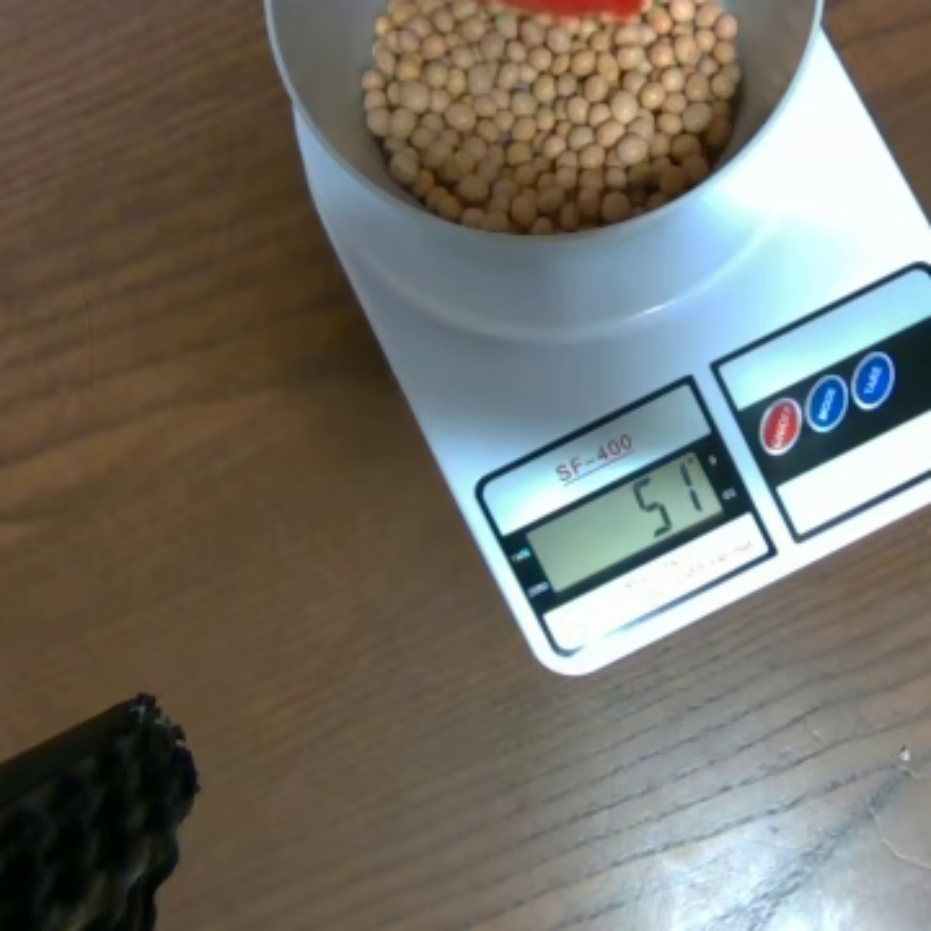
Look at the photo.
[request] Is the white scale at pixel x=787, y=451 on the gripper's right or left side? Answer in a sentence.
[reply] To bring the tool in line with the white scale at pixel x=787, y=451, nudge it right.
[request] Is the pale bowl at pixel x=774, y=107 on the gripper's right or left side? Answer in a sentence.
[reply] To bring the tool in line with the pale bowl at pixel x=774, y=107, nudge it right.
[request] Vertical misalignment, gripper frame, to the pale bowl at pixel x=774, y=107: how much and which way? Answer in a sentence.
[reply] The up/down offset of the pale bowl at pixel x=774, y=107 from the tool axis, in the tool frame, is 6.3 cm up.
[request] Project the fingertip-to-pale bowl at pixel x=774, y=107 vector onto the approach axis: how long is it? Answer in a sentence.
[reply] Measured along the approach axis, the fingertips are short of the pale bowl at pixel x=774, y=107 by 12.3 cm.
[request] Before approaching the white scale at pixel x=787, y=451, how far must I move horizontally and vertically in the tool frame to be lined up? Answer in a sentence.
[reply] To line the gripper up with the white scale at pixel x=787, y=451 in its own frame, it should move 5.6 cm right and 2.6 cm down.
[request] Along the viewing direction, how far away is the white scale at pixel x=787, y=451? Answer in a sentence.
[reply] The camera sees the white scale at pixel x=787, y=451 at a depth of 23.2 cm.
